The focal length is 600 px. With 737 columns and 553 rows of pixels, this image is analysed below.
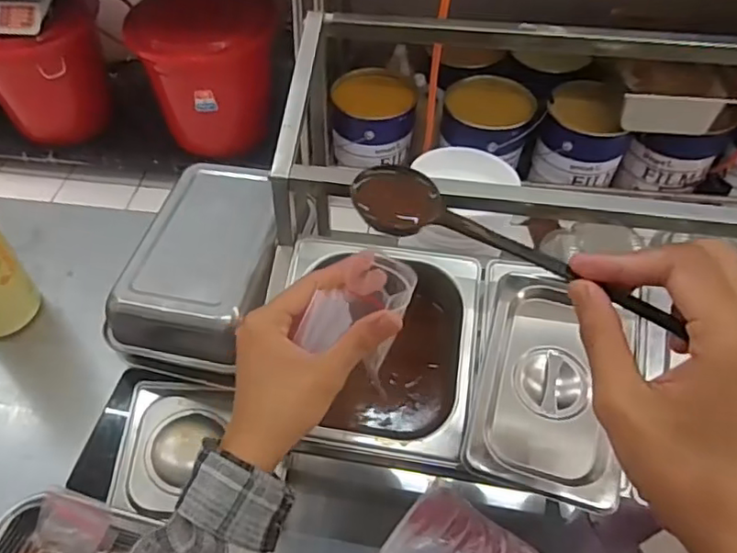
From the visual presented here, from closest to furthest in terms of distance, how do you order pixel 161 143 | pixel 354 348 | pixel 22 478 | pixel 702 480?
pixel 702 480 < pixel 354 348 < pixel 22 478 < pixel 161 143

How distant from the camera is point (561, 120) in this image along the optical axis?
1.920 meters

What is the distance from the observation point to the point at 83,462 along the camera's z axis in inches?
25.72

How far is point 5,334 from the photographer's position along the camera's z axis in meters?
0.772

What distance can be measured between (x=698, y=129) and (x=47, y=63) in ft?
6.745

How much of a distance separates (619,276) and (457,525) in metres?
0.367

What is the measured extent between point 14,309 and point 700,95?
1841mm

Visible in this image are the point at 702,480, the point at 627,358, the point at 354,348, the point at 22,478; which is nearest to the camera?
the point at 702,480

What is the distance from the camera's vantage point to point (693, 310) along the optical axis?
254 mm

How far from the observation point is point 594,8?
1937mm

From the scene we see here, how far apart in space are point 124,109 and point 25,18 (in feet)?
1.445

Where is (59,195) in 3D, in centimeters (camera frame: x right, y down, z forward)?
(-119.0, -31.1, 219.1)

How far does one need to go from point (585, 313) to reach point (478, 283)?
0.732 ft

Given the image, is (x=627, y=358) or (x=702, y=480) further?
(x=627, y=358)

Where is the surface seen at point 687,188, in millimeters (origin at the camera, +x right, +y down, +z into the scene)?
(1009, -276, 2026)

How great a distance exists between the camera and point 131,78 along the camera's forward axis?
219.2 centimetres

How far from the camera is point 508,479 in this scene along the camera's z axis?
1.390 feet

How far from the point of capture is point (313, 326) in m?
0.373

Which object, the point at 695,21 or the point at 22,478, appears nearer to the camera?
the point at 22,478

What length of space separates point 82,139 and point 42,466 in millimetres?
1759

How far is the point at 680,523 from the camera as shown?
250 mm

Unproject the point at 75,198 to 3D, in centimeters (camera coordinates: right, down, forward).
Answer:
(-113.0, -29.8, 220.4)

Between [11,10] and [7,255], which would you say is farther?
[11,10]
